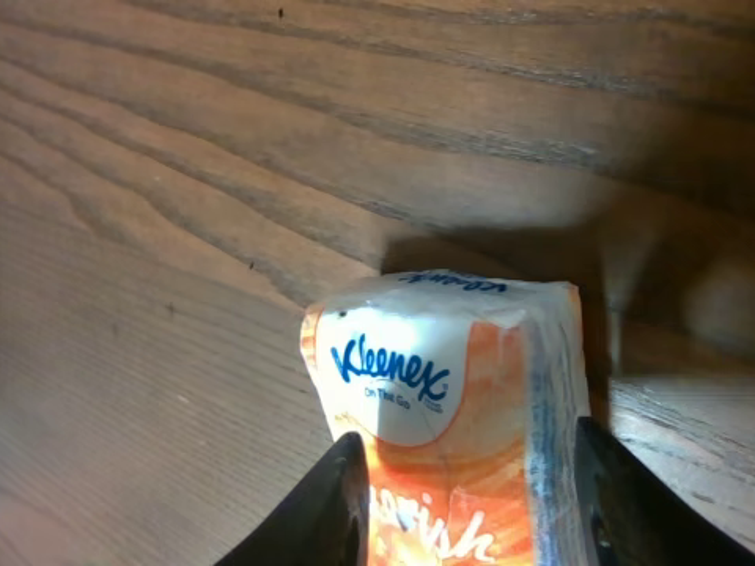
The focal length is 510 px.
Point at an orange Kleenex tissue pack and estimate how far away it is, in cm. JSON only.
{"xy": [441, 351], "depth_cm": 8.9}
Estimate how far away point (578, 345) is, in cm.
10.3
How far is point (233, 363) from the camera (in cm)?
16.3
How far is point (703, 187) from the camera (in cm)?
8.9
